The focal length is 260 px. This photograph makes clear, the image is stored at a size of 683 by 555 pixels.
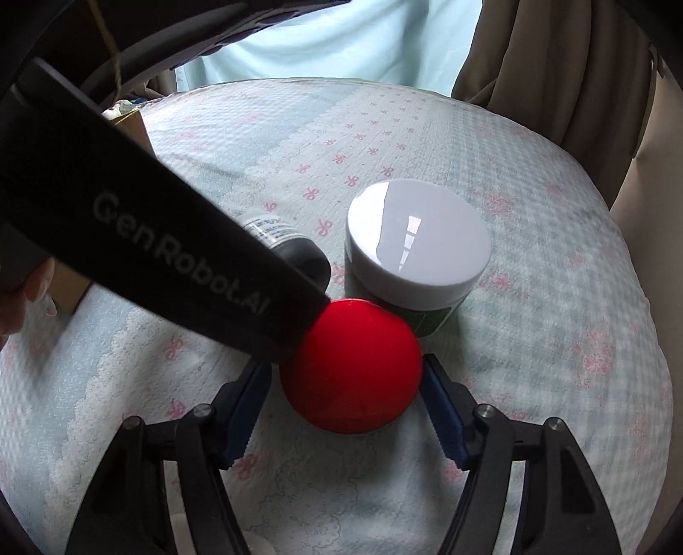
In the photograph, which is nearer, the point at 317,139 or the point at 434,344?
the point at 434,344

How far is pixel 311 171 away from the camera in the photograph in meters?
0.218

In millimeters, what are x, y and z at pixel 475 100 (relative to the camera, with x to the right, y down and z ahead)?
(323, -463, 444)

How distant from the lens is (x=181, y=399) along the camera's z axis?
114 millimetres

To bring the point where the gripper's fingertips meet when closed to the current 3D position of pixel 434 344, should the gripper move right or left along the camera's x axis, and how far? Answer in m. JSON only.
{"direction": "right", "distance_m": 0.048}

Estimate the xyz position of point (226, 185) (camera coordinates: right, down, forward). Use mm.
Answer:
(-108, -100, 213)

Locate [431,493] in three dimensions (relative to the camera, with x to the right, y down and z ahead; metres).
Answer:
(0.041, 0.093, 0.089)

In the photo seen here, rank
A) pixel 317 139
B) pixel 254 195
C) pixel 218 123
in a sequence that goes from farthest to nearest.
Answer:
pixel 218 123, pixel 317 139, pixel 254 195

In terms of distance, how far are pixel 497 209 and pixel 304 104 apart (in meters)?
0.339

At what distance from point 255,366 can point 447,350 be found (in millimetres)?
96

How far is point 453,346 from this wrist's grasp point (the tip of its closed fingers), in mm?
60

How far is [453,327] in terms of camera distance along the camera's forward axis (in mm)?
136

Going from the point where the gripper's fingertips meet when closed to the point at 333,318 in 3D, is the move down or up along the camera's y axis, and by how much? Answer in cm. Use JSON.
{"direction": "up", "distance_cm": 2.7}

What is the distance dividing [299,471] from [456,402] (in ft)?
0.251

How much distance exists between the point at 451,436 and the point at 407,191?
110mm

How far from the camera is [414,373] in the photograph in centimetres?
9.1

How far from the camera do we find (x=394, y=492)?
9.1 centimetres

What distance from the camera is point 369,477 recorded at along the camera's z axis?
96mm

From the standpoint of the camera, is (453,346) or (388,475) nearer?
(388,475)

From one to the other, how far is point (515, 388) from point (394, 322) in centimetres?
8.7

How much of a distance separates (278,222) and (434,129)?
0.980 ft

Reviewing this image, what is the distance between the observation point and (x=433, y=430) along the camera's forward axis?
10.7cm

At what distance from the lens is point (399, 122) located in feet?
0.970

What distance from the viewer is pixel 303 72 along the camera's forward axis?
67.1 centimetres

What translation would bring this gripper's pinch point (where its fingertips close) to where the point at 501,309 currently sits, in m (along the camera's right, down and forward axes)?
(0.098, -0.026, 0.011)

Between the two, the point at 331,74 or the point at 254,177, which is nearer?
the point at 254,177

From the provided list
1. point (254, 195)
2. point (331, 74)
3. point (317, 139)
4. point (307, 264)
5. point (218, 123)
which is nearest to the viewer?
point (307, 264)
